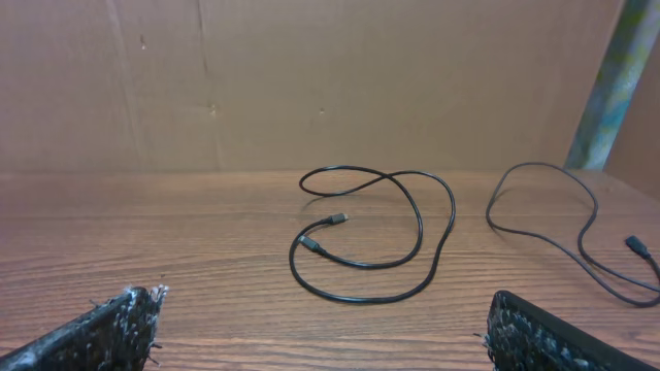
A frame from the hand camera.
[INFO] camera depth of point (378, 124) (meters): 0.607
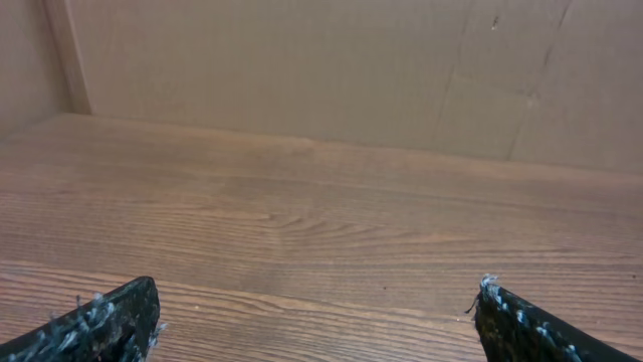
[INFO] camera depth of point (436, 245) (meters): 0.379
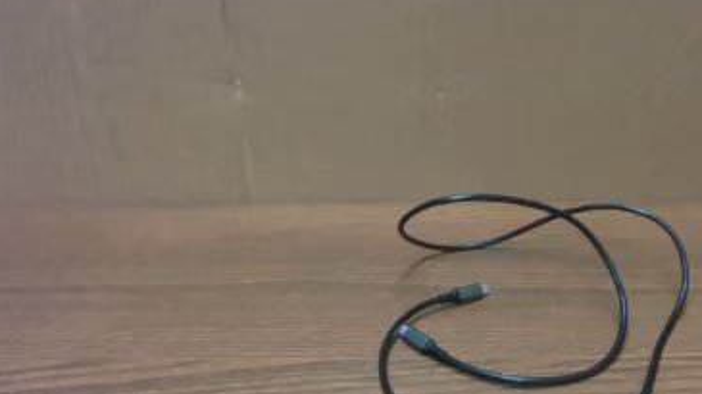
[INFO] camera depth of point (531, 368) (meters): 0.384
